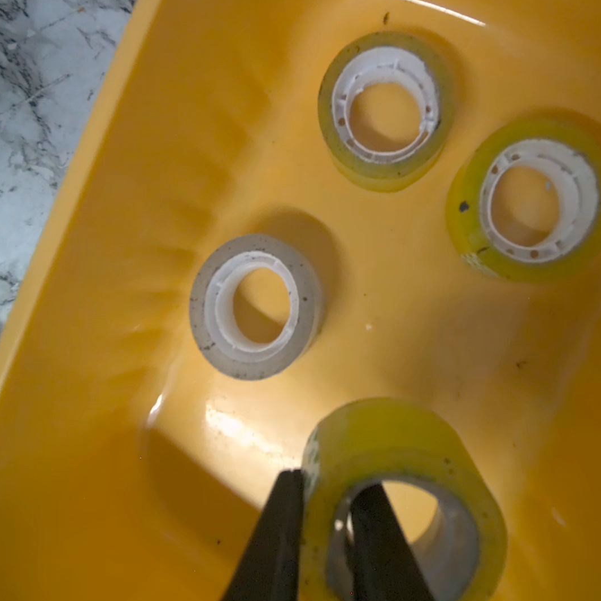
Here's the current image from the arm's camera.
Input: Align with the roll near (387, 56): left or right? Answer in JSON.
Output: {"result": "right"}
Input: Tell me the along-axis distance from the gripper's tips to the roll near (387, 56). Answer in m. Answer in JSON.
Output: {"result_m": 0.082}
